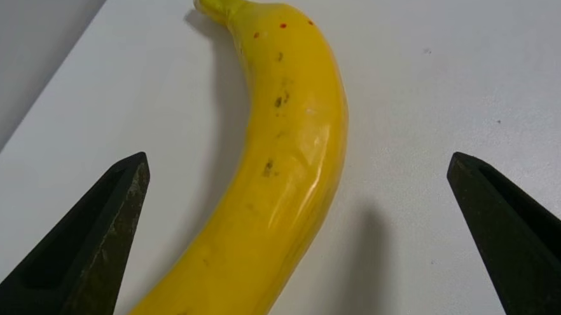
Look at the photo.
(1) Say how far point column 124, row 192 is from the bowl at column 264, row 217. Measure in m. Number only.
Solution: No bowl in view
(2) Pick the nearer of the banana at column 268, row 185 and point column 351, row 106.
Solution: banana at column 268, row 185
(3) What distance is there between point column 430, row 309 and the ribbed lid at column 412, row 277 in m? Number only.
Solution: No ribbed lid visible
